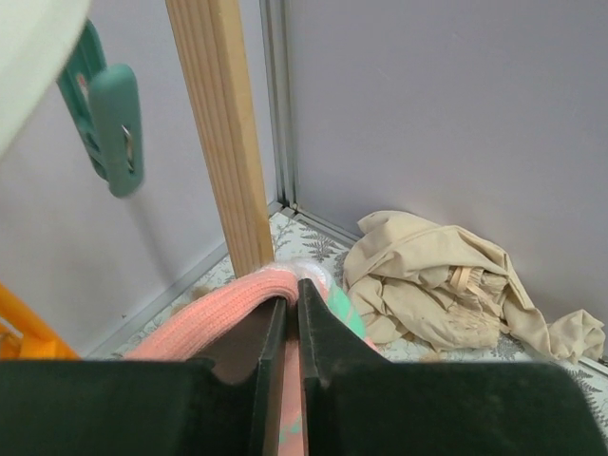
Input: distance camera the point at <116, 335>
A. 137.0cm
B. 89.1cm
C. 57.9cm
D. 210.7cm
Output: C
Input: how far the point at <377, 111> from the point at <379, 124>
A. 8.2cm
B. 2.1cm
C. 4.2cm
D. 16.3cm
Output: B
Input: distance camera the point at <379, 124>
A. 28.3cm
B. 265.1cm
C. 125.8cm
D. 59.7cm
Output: D
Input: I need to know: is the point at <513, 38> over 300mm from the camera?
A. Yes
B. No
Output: A
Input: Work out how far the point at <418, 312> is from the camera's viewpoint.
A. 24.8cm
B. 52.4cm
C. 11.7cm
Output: B
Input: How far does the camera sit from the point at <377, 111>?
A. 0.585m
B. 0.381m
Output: A
